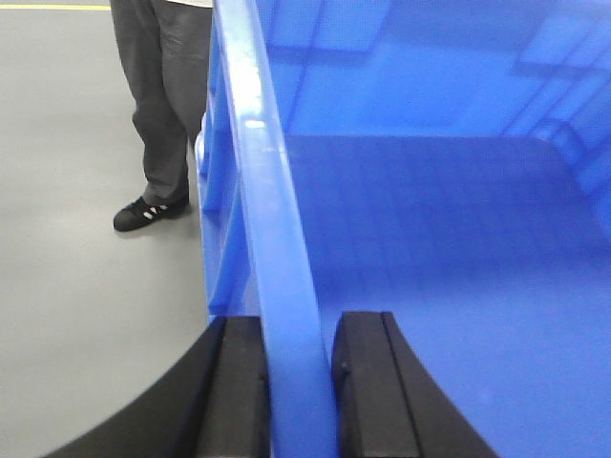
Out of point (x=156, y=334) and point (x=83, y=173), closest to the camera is point (x=156, y=334).
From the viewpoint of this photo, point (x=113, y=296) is 127 centimetres away.
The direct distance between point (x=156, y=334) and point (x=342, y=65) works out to 109 centimetres.
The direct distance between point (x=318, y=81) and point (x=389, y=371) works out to 25 centimetres.
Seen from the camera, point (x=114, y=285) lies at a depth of 129 centimetres.
